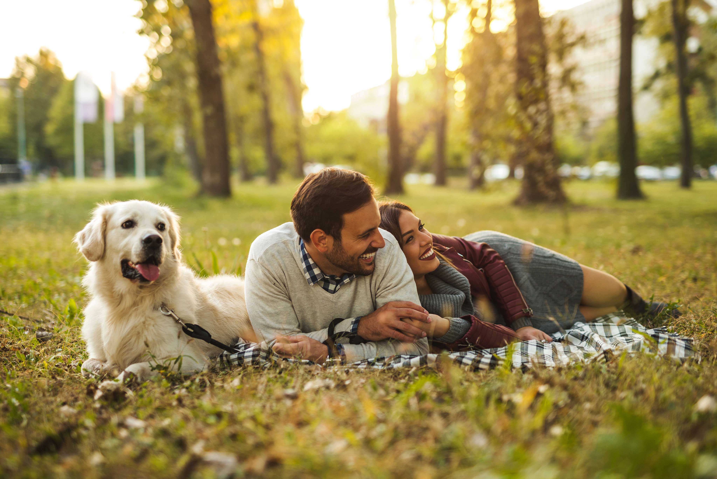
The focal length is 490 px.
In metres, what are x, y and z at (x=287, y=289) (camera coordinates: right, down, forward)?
(-0.50, 0.35, 3.40)

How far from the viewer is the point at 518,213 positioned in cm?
1351

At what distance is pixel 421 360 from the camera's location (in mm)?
3021

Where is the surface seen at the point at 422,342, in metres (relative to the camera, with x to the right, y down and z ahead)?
(0.43, 0.69, 3.28)

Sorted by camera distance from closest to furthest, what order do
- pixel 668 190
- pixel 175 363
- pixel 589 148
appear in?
pixel 175 363 → pixel 668 190 → pixel 589 148

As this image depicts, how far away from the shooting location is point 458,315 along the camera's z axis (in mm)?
3607

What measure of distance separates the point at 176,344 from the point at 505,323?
250 centimetres

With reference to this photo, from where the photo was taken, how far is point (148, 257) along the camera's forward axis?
3139 millimetres

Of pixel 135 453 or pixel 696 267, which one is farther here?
pixel 696 267

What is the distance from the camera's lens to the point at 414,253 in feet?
12.0

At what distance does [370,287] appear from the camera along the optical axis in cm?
341

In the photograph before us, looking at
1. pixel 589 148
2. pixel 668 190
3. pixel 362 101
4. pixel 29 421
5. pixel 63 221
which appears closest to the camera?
pixel 29 421

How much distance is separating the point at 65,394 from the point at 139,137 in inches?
2141

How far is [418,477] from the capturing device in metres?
1.69

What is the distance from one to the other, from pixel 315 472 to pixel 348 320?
1.63m

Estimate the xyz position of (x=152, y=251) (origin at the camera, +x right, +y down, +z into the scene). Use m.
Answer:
(-1.33, 0.08, 3.14)

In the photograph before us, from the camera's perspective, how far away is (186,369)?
3129mm

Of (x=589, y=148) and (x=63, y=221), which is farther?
(x=589, y=148)

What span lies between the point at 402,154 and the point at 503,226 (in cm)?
1305

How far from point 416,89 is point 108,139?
98.1 ft

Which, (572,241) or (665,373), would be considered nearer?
(665,373)

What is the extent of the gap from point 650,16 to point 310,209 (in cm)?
2222

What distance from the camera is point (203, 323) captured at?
350 cm
